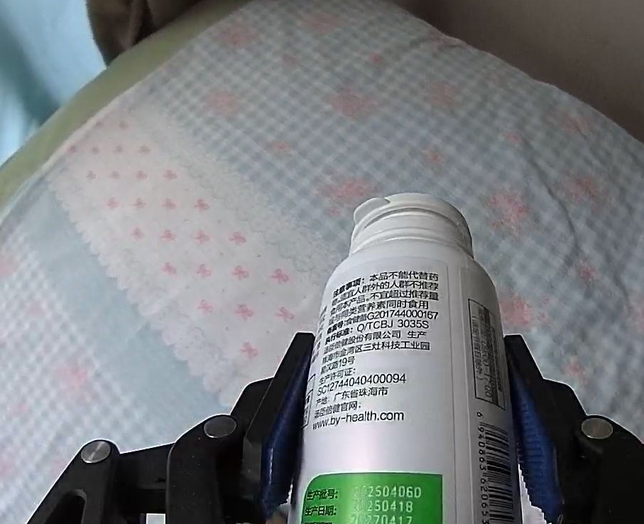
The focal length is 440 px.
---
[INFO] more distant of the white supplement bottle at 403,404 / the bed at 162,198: the bed
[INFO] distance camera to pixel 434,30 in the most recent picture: 53.8 cm
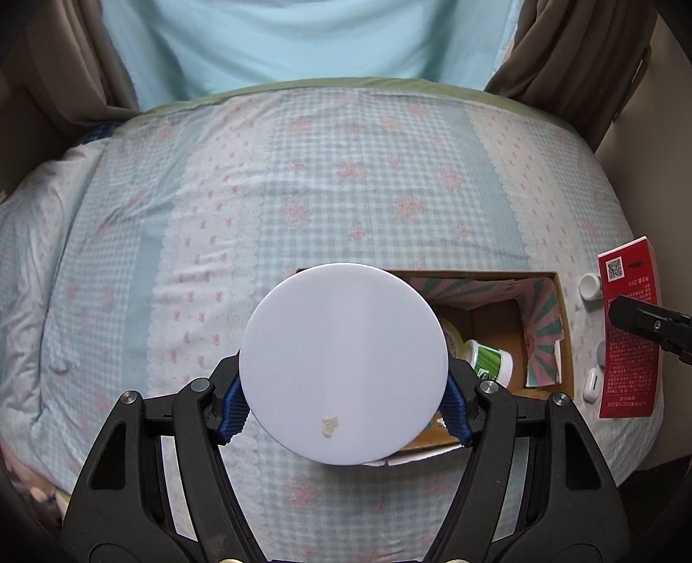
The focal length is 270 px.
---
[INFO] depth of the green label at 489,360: 25.0 cm
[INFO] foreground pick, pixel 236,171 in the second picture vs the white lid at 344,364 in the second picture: the white lid at 344,364 in the second picture
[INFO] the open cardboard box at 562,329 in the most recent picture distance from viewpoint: 23.3 cm
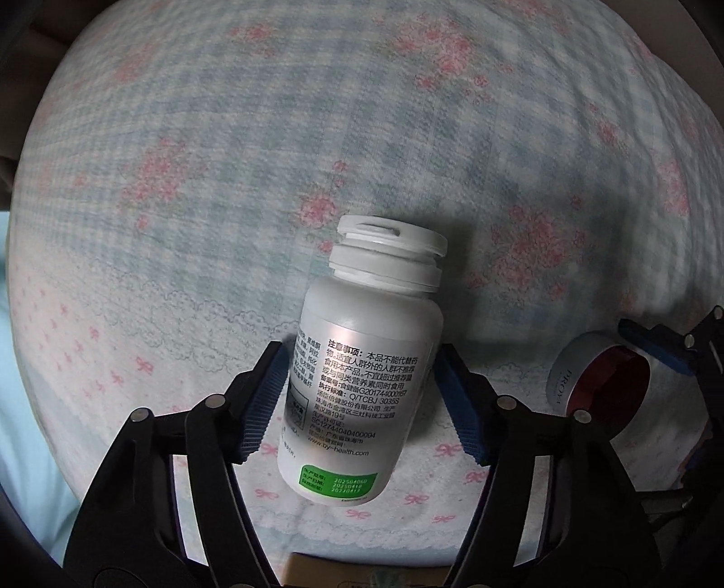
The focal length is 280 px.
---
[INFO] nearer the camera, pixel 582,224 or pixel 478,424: pixel 478,424
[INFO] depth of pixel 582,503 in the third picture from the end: 5.9 cm
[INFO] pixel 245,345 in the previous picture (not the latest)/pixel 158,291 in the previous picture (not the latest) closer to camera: pixel 245,345 in the previous picture (not the latest)
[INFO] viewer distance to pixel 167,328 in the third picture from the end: 41.2 cm
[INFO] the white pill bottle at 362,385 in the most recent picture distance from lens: 7.4 cm
